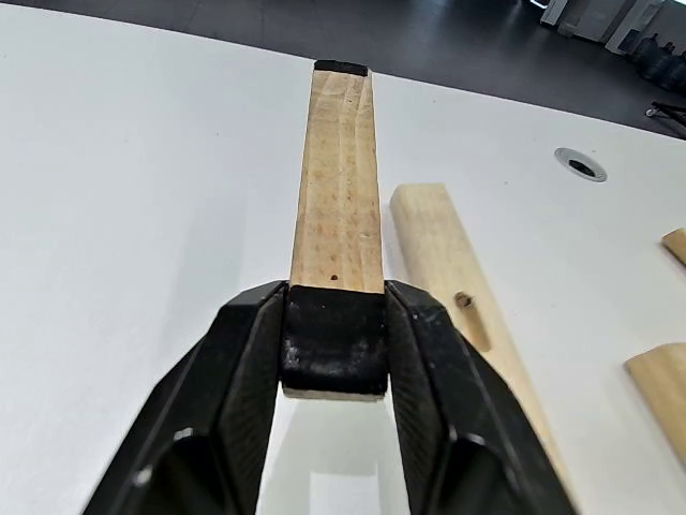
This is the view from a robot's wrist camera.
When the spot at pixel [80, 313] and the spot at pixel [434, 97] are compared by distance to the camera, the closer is the spot at pixel [80, 313].
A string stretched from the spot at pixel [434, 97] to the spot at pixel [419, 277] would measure 29 cm.
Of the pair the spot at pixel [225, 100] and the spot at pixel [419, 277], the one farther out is the spot at pixel [225, 100].
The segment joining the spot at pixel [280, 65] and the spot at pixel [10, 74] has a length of 22 cm.
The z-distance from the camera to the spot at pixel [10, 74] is 23 cm.
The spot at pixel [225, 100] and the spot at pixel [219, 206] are 13 cm apart.
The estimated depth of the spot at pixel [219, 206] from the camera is 20 cm.
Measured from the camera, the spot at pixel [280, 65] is 33 cm away.
